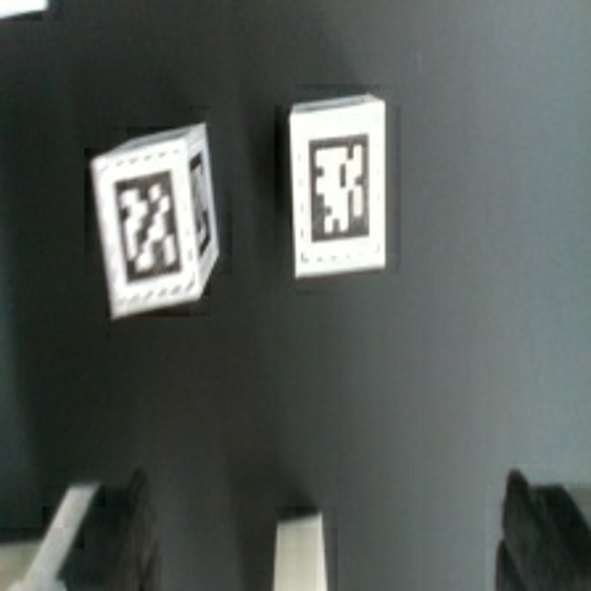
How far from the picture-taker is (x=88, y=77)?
16.2 cm

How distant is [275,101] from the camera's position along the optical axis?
0.163 meters

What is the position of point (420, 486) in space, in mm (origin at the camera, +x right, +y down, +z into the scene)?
(55, 50, 189)

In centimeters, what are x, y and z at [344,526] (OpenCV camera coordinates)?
(2.1, 6.1, 19.2)

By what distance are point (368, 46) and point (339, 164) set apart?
3.9 centimetres

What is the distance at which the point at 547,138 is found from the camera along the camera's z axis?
16.6cm

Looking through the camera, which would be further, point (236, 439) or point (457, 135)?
point (236, 439)

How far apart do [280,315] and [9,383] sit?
0.120m

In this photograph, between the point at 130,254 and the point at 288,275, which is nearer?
the point at 130,254

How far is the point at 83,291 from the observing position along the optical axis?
17.6cm

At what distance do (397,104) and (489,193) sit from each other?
0.043m

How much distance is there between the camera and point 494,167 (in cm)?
16.7

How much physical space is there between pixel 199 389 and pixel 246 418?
2.2 cm

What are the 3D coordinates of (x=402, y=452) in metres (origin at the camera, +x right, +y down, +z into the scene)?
(0.046, 0.041, 0.187)

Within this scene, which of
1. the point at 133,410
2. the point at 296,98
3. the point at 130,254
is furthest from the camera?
the point at 133,410

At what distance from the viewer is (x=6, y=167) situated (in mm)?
168

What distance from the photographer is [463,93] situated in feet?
0.534

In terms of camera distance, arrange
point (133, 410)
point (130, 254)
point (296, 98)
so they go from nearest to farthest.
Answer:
point (130, 254) → point (296, 98) → point (133, 410)

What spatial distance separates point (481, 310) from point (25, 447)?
203 millimetres

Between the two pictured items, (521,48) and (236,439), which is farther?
(236,439)

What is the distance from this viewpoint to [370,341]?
179 millimetres

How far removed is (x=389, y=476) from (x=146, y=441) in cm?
10.9

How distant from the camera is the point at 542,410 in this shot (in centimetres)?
18.3
